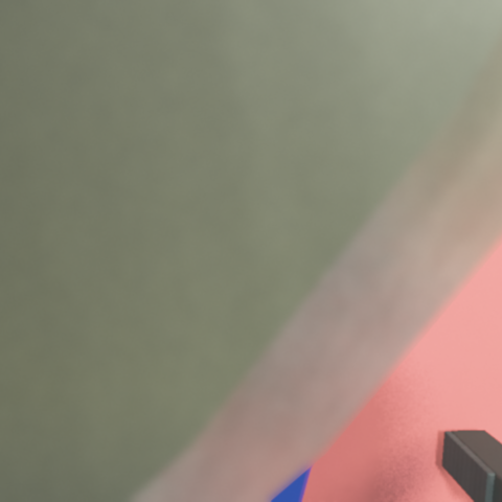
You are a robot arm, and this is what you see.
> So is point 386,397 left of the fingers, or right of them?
right
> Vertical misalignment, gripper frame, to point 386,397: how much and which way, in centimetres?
up 1.0 cm
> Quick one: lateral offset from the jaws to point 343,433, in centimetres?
right 3.1 cm
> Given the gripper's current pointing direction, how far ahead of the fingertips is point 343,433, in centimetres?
0.6 cm
